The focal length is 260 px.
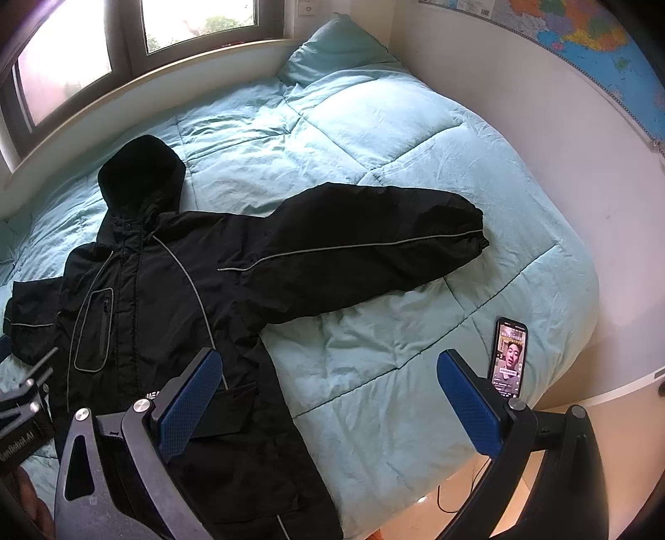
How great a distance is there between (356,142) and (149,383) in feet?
2.050

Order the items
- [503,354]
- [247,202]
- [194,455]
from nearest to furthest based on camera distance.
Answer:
[194,455], [503,354], [247,202]

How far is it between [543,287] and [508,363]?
0.173 m

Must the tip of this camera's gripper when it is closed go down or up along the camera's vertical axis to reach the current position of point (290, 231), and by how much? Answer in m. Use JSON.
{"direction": "up", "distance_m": 0.108}

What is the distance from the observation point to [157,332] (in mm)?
334

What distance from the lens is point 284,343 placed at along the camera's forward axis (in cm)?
36.4

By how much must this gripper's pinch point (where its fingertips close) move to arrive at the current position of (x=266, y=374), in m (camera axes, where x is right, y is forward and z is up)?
(-0.086, 0.176, -0.092)

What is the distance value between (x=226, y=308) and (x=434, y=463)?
391 millimetres

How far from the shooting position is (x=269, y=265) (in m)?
0.383

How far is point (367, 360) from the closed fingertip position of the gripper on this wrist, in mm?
251

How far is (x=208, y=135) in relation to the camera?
2.049 feet

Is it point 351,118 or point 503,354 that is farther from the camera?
point 351,118

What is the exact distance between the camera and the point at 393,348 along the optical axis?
36.8cm

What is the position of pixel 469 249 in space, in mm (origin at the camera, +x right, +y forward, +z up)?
(240, 388, 47)

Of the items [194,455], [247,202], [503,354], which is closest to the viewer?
[194,455]

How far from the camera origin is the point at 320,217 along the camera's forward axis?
1.316ft

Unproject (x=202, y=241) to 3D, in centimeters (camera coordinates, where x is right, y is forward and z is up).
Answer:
(-24.7, 43.3, 6.6)

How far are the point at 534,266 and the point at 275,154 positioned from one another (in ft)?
2.152

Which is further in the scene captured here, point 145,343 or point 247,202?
point 247,202

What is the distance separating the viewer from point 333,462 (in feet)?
0.893

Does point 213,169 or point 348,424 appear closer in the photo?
point 348,424

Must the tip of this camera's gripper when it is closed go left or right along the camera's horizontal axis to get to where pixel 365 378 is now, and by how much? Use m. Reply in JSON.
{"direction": "right", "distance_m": 0.049}

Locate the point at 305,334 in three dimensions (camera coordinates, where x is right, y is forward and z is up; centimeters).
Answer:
(-3.9, 37.8, -8.8)

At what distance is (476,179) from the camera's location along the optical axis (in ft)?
1.351

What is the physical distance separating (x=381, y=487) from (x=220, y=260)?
44.6cm

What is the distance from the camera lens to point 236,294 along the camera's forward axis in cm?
36.8

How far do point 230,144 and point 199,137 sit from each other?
0.441 feet
